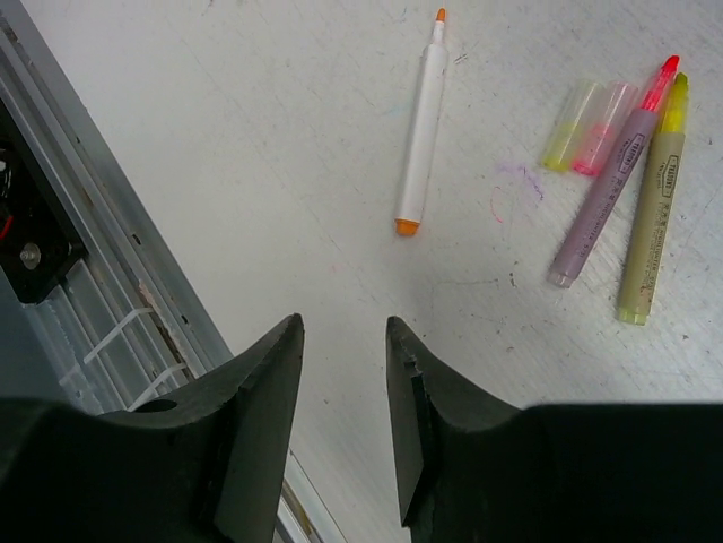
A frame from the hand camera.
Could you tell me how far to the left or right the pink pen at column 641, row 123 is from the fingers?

right 12.2 cm

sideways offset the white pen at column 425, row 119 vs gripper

right 3.7 cm

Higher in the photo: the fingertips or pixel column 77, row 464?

the fingertips

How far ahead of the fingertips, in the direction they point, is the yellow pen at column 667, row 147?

7.4 cm

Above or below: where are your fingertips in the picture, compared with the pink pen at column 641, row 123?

below

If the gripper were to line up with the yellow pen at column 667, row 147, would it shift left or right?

right

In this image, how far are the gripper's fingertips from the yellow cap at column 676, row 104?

16.5 cm

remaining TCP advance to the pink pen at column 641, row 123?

8.4 cm

